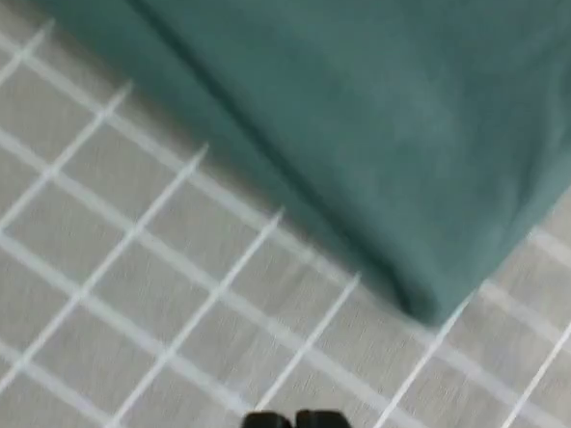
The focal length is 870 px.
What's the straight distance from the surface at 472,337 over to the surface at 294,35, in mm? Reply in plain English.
Roughly 170 millimeters in a straight line.

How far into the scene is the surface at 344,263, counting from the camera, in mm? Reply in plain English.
I'd say 428 millimeters.

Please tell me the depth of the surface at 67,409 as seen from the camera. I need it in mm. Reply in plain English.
That's 387 millimeters.

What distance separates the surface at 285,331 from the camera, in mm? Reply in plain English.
Looks like 416 millimeters.

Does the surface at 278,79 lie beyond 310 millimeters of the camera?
yes

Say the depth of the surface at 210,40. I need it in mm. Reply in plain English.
Somewhere near 410 millimeters.

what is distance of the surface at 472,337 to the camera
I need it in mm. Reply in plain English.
The depth is 430 millimeters.

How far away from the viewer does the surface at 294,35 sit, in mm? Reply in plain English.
Maybe 417 millimeters.

